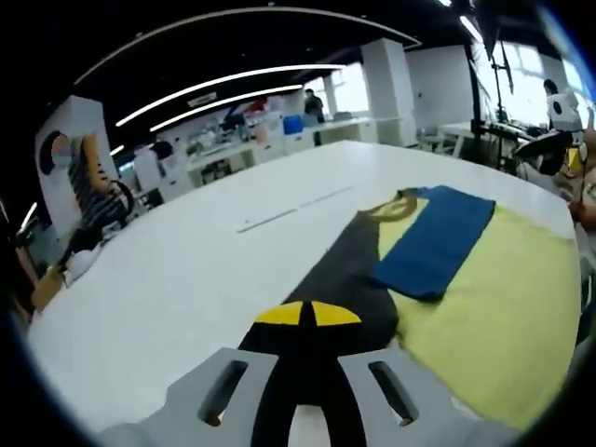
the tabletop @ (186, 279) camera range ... 0.28 meters
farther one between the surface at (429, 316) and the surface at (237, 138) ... The surface at (237, 138)
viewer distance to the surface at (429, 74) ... 2.91 meters
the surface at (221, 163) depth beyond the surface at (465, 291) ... 4.26 meters
